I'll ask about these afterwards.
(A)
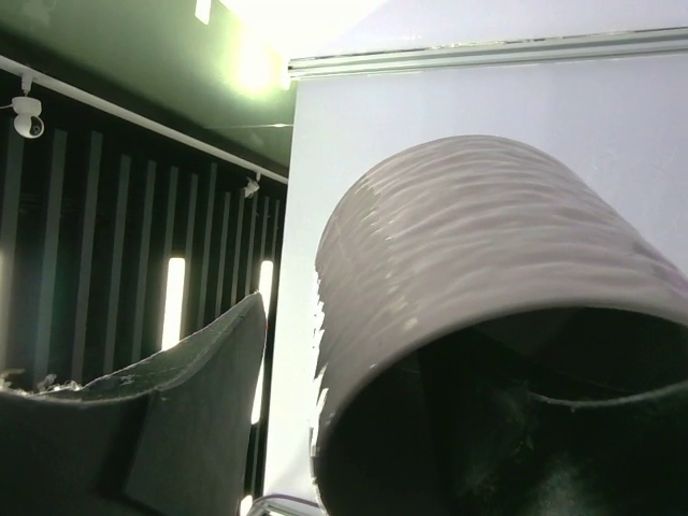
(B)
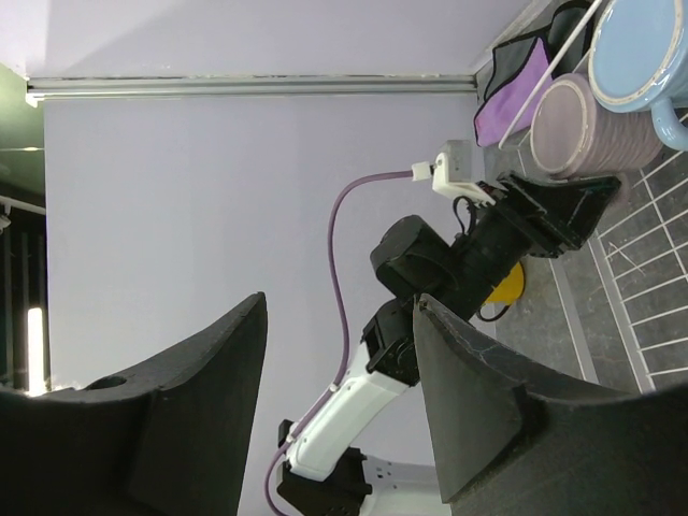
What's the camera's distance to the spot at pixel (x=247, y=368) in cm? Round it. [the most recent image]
About 12 centimetres.

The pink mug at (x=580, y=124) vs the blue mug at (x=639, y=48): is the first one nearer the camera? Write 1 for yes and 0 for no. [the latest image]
0

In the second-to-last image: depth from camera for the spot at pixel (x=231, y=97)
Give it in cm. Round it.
Roughly 171 centimetres from the viewpoint.

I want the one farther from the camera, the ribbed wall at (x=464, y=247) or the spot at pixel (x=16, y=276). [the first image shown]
That's the spot at pixel (x=16, y=276).

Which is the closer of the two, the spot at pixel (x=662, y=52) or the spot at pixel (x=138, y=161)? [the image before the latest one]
I'd say the spot at pixel (x=662, y=52).

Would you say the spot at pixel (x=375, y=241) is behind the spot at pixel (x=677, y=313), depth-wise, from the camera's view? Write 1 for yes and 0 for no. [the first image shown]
1

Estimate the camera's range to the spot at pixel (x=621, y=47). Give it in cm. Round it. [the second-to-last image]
Estimated at 72 centimetres.

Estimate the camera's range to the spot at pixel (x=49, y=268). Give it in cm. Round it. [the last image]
Around 86 centimetres.

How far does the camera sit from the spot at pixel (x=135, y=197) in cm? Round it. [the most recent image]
Roughly 89 centimetres.

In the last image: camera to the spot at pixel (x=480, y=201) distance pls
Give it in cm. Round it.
It's roughly 41 centimetres from the lens.

